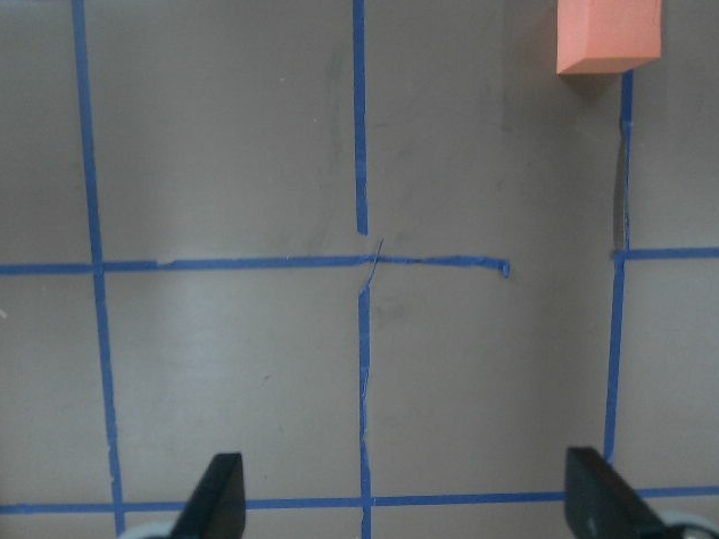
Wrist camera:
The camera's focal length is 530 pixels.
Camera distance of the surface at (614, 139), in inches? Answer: 19 in
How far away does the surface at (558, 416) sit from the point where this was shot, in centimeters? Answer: 51 cm
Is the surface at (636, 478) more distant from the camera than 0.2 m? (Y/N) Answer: Y
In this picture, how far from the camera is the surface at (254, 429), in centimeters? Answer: 51 cm
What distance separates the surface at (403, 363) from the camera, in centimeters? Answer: 50 cm
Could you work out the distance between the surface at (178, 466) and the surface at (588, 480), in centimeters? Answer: 47 cm
